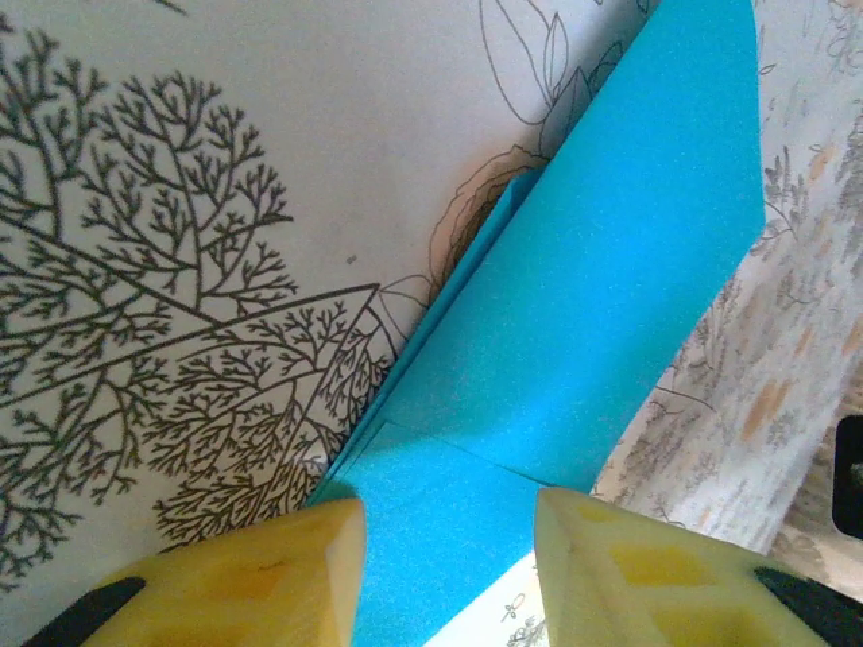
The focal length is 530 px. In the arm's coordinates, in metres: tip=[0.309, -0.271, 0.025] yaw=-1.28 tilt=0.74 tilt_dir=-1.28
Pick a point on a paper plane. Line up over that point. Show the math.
Paper plane: at (607, 283)
Spot straight below the gripper: (417, 493)
Gap right in the picture ~ 0.049 m
Gap up in the picture ~ 0.030 m
Picture right, in the arm's axes = (cos(yaw), sin(yaw)) = (cos(-1.28), sin(-1.28)) = (0.287, -0.958)
Picture up, in the arm's axes = (-sin(yaw), cos(yaw)) = (0.958, 0.287)
Move = gap right * picture right + gap up * picture up = 0.049 * (0.287, -0.958) + 0.030 * (0.958, 0.287) = (0.043, -0.038) m
New position = tip + move = (0.309, -0.271) + (0.043, -0.038) = (0.352, -0.309) m
Distance to move = sqrt(0.043**2 + (-0.038)**2) = 0.057 m
Lined up before the move (within 0.02 m)? 0.057 >= 0.02, so no
